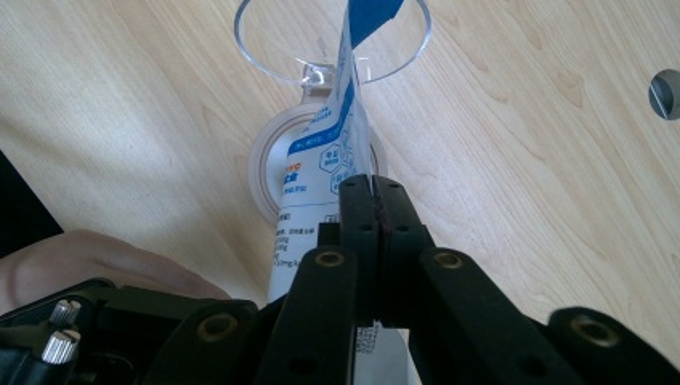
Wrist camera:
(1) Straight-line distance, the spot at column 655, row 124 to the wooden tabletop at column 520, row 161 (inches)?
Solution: Close to 5.8in.
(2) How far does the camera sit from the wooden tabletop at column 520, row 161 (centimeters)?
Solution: 31.5cm from the camera.
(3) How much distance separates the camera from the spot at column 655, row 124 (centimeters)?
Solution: Estimated at 33.6cm.
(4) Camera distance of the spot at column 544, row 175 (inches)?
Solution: Somewhere near 12.5in.
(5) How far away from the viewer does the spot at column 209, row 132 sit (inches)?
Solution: Approximately 10.9in.
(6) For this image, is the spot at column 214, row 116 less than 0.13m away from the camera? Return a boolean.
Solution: false
